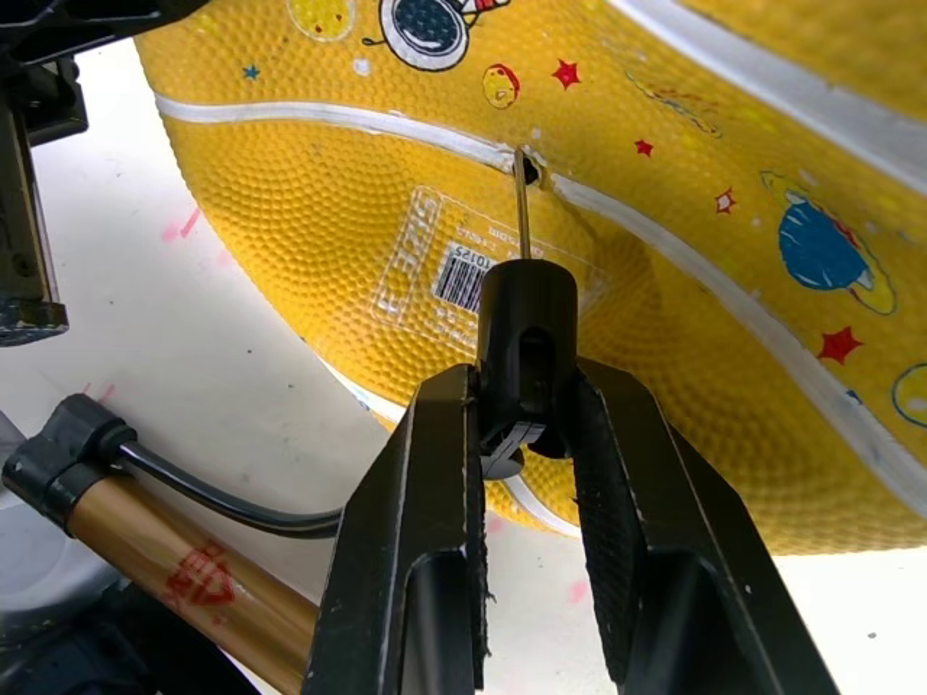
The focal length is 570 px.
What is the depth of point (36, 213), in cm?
11.1
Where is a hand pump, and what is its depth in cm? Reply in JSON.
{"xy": [161, 556], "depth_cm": 23.3}
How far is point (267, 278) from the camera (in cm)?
13.8
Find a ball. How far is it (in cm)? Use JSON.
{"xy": [695, 277], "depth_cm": 9.8}
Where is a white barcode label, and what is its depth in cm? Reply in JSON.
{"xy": [467, 277], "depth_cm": 13.2}
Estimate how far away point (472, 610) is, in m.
0.063
